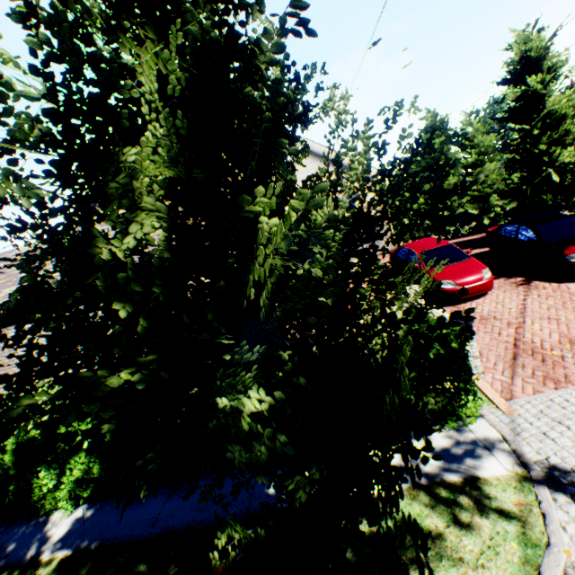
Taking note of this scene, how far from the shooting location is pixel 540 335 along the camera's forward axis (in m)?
7.05

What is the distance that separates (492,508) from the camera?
367cm

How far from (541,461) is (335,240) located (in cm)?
487

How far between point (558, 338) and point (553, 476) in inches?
167

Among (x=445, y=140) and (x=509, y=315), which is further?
(x=509, y=315)

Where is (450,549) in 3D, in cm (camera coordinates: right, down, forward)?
(191, 307, 337)

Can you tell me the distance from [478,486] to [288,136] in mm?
5080

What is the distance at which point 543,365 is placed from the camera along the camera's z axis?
6152 mm

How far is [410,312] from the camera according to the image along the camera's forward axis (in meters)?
1.43

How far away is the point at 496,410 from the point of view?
17.8 feet

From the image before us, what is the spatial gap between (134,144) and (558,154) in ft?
68.6

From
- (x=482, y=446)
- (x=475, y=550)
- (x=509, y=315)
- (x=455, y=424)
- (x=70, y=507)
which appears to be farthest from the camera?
(x=509, y=315)

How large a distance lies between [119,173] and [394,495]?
207 cm

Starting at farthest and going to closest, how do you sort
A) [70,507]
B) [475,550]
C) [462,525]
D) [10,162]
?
[70,507]
[462,525]
[475,550]
[10,162]

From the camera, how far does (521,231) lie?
10.7 metres

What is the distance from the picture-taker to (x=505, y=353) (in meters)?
6.82

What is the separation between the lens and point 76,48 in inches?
53.3

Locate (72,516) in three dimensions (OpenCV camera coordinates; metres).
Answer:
(-4.34, 4.61, 5.80)

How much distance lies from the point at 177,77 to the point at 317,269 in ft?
4.28

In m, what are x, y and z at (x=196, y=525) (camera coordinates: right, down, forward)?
(-1.50, 3.91, 4.73)

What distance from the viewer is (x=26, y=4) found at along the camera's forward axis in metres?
1.23

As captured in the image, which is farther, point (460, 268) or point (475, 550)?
point (460, 268)

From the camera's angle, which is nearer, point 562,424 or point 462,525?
point 462,525
